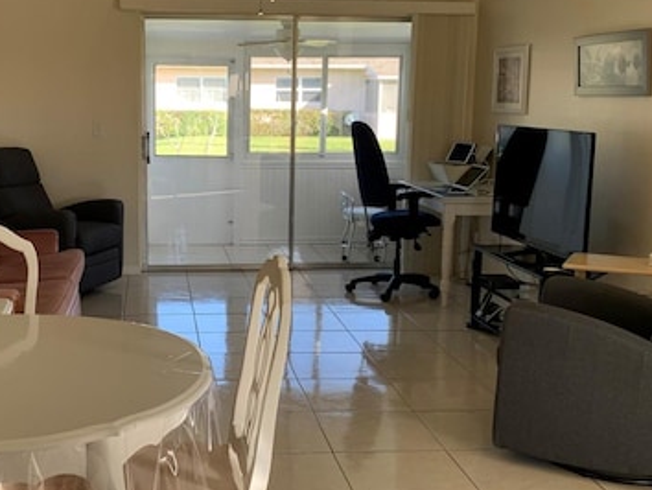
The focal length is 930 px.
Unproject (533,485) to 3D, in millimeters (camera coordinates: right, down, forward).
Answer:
(733, 857, 3395)

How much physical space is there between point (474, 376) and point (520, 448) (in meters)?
1.14

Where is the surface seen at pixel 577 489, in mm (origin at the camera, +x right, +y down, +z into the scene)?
(883, 863, 3384)

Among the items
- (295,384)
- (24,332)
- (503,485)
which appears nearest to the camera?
(24,332)

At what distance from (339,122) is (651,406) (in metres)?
4.27

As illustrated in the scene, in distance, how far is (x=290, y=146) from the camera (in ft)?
23.5

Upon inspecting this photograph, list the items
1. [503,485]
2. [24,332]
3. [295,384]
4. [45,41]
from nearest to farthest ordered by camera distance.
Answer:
1. [24,332]
2. [503,485]
3. [295,384]
4. [45,41]

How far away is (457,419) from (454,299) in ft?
7.65

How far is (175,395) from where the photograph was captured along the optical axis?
6.75 feet

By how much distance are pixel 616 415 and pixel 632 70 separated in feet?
6.74

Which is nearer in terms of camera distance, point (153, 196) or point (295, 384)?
point (295, 384)

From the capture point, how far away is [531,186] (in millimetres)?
5219

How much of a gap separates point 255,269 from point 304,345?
85.3 inches

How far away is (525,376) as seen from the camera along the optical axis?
3.47 m

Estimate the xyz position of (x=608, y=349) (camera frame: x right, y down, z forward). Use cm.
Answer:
(98, 36, 334)

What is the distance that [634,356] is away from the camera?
3314 millimetres

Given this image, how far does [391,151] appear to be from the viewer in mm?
7269

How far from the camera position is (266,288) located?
2.47m

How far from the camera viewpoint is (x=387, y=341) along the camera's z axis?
5.26 meters

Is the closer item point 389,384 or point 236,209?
point 389,384

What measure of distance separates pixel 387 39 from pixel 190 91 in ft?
5.08

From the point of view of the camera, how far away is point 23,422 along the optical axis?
6.05ft

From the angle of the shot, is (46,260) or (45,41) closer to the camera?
(46,260)
